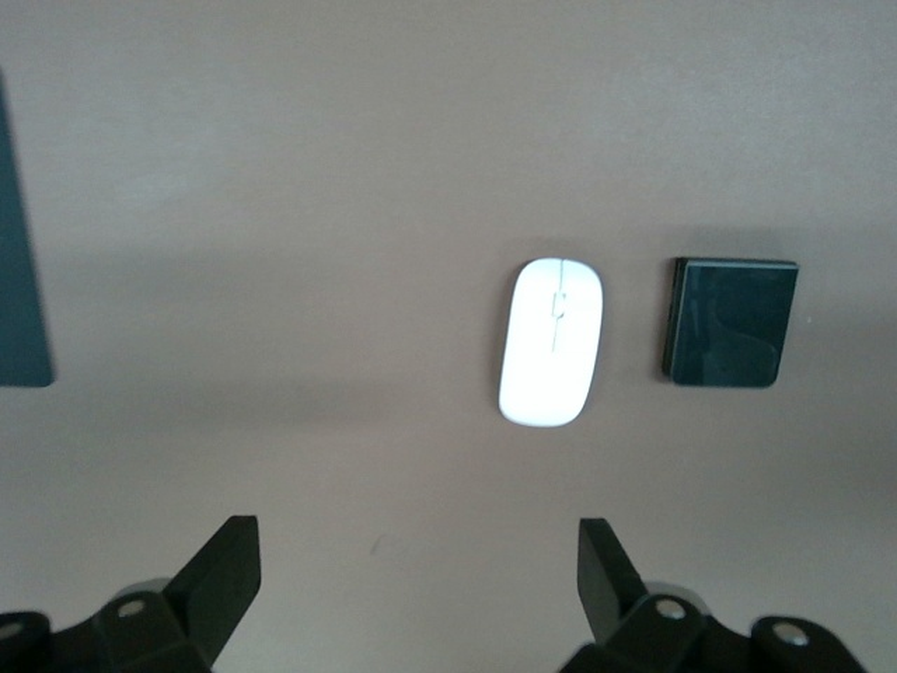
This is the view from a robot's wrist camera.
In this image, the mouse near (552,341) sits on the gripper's right.
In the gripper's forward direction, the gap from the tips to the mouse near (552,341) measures 0.182 m.
